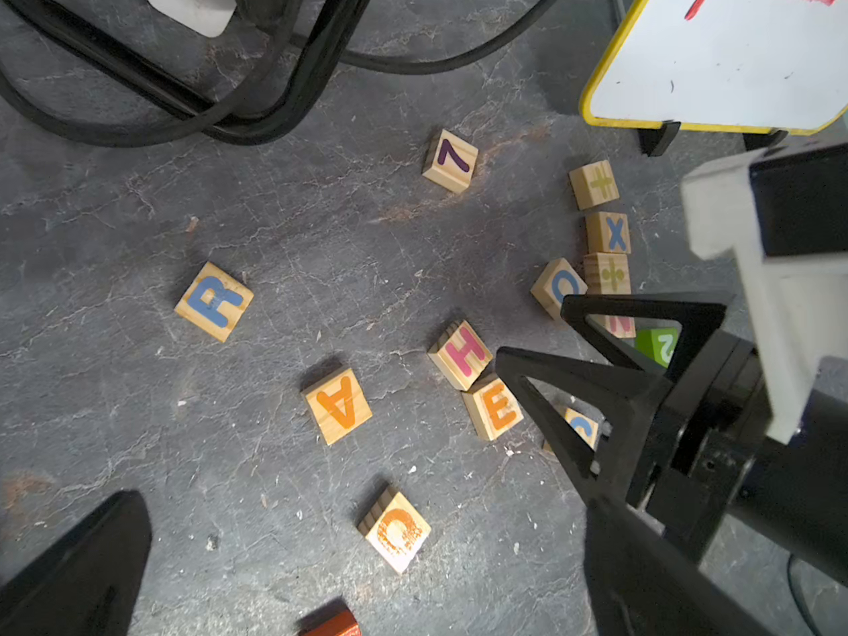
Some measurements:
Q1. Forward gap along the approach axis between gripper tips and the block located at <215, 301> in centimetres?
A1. 13.9 centimetres more.

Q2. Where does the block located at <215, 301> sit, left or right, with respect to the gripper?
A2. The answer is left.

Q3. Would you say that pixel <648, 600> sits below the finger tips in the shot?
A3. Yes.

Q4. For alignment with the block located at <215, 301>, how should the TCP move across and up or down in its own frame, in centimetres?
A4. Move the gripper 7.6 centimetres to the left and 3.3 centimetres down.

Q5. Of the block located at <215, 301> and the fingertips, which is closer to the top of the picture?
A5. The block located at <215, 301> is nearer the top of the picture than the fingertips.

